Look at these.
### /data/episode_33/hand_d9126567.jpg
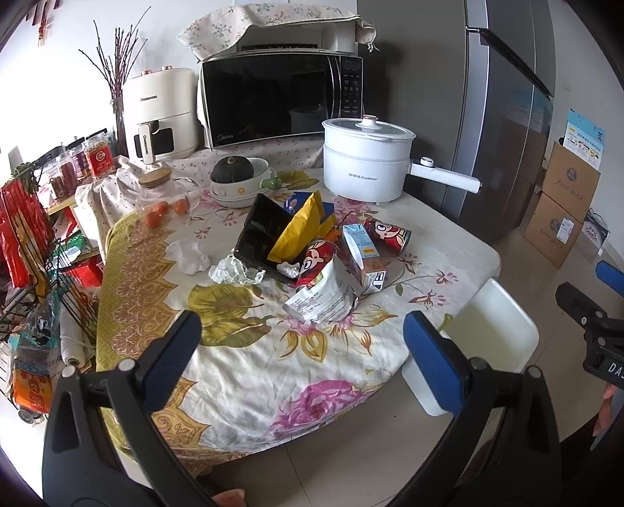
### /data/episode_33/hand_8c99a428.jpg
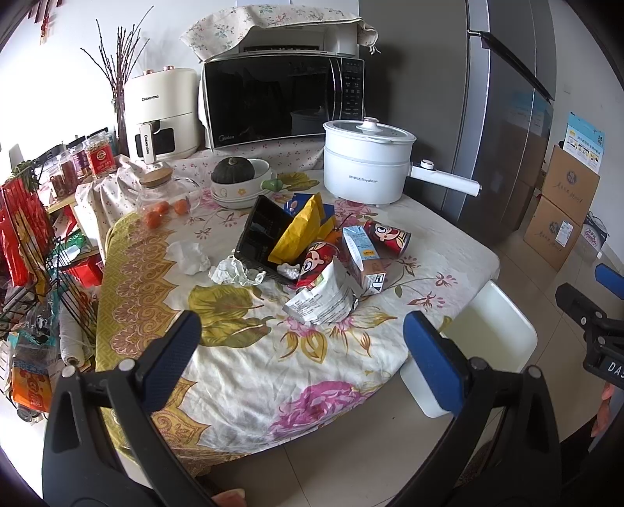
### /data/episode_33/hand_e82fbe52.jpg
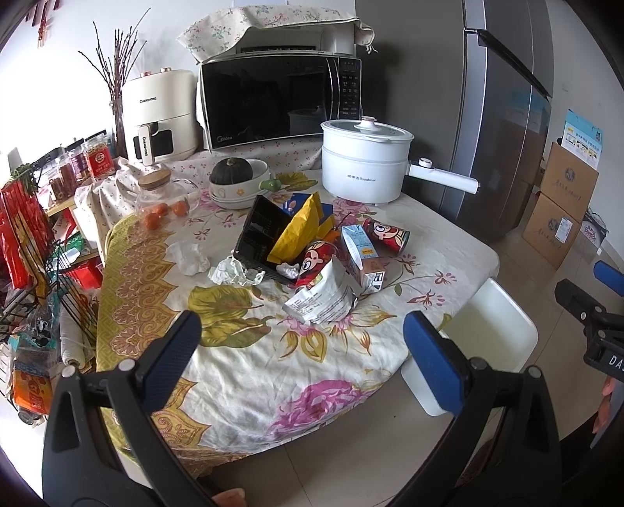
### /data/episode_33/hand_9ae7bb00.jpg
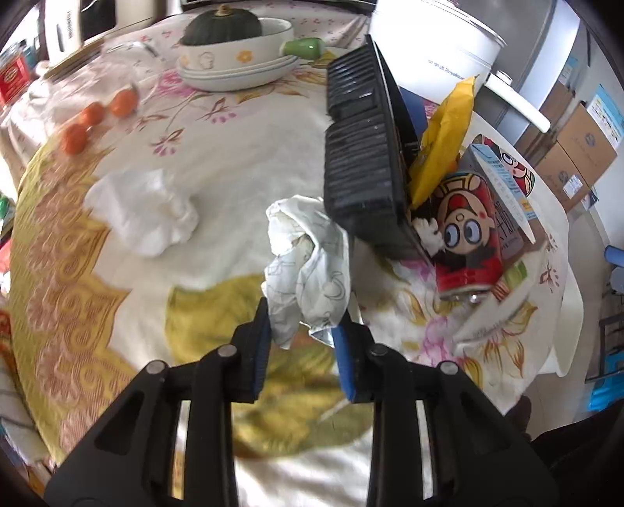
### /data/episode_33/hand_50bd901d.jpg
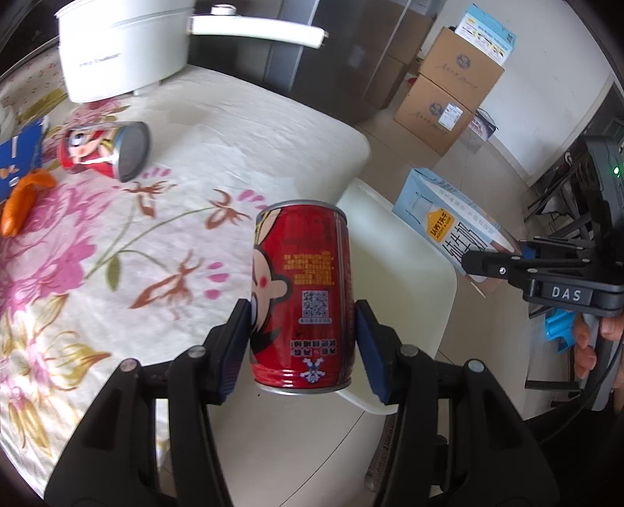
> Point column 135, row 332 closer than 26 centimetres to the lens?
Yes.
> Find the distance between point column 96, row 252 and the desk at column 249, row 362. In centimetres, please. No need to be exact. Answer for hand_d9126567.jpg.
67 centimetres.
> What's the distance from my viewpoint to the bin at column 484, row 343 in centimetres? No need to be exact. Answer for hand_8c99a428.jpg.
43 centimetres.
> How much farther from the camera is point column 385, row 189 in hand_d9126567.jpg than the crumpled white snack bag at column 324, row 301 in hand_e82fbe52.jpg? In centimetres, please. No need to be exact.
23 centimetres.
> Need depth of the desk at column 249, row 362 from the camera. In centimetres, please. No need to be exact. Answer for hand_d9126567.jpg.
27 centimetres.
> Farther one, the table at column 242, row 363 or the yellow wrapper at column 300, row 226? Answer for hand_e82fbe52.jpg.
The yellow wrapper.
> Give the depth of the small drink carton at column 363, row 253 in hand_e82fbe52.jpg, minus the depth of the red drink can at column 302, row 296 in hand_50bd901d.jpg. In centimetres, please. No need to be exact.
25 centimetres.
